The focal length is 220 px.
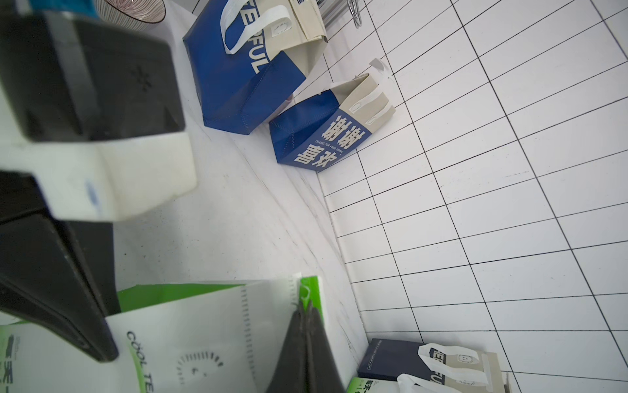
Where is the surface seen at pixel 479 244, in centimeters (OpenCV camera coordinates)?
(39.6, 10.2, 49.9)

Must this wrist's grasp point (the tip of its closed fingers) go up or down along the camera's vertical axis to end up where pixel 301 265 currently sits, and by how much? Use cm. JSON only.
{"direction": "down", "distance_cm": 10.0}

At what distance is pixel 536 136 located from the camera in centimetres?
44.0

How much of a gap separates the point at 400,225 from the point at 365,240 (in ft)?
0.357

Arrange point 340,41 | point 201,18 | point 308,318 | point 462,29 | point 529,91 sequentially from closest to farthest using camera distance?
1. point 308,318
2. point 201,18
3. point 529,91
4. point 462,29
5. point 340,41

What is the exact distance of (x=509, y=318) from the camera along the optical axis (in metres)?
0.473

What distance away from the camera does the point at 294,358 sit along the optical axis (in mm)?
66

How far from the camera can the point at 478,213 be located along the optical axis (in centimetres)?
49.8

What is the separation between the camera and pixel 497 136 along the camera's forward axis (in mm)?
474

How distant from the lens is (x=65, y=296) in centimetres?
10.6

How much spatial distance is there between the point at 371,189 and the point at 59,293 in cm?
61.8

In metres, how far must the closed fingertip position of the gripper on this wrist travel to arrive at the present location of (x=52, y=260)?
0.118

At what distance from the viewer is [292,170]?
60.3 cm

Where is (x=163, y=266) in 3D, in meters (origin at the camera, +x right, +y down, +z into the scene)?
(-0.193, 0.088, 0.298)

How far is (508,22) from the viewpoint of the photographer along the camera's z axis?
0.459 meters

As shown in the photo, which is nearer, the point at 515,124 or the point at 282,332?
the point at 282,332

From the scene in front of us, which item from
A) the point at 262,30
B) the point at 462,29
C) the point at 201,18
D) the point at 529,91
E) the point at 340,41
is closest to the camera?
the point at 262,30

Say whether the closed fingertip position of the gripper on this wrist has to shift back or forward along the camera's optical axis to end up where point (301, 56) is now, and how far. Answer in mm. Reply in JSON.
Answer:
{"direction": "forward", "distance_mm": 258}

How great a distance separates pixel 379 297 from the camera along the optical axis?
632mm

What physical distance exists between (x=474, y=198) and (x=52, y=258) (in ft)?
2.109

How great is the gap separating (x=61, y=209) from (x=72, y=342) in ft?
0.327

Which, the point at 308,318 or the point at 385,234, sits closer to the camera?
the point at 308,318

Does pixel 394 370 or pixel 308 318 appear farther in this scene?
pixel 394 370

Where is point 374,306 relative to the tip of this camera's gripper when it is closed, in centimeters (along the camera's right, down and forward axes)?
(20.2, 25.0, 54.7)

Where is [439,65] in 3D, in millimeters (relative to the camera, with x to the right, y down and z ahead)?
(325, -296, 532)

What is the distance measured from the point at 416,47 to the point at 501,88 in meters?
0.215

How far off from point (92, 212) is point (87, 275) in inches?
2.87
